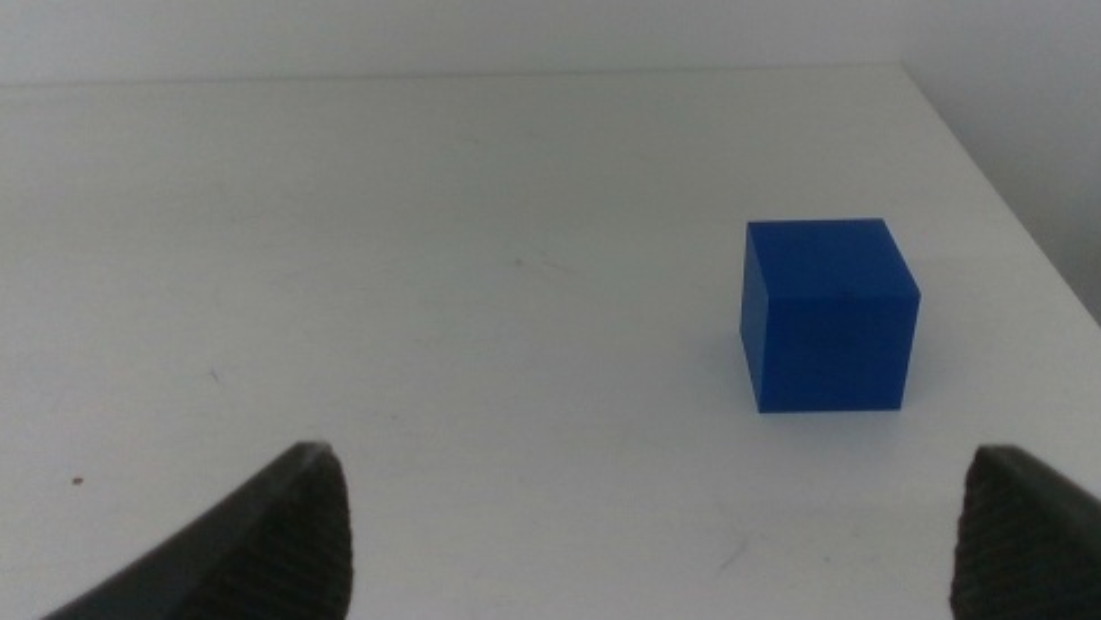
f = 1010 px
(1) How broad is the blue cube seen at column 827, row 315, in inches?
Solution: 2.5 in
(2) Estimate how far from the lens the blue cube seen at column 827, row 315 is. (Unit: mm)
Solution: 342 mm
